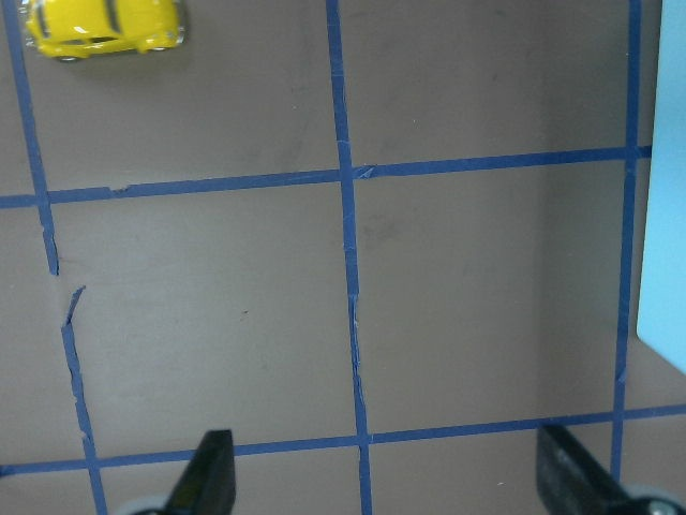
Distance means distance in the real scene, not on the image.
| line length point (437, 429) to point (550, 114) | 29.3 centimetres. |
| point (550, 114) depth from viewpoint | 40.2 centimetres. |
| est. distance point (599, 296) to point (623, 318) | 3.1 centimetres. |
